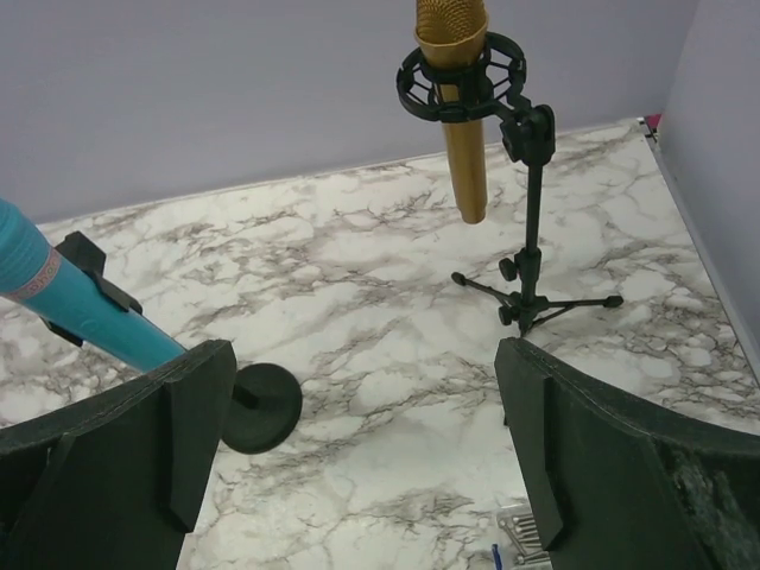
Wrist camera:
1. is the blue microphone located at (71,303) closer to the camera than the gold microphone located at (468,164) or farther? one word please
Closer
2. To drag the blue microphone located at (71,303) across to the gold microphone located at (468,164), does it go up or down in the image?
Up
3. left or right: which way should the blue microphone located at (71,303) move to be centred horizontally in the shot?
Right
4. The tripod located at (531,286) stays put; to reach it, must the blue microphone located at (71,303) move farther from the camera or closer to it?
Farther
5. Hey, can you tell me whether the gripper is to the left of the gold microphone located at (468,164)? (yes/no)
Yes
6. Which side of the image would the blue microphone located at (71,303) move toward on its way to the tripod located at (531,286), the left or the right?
Right
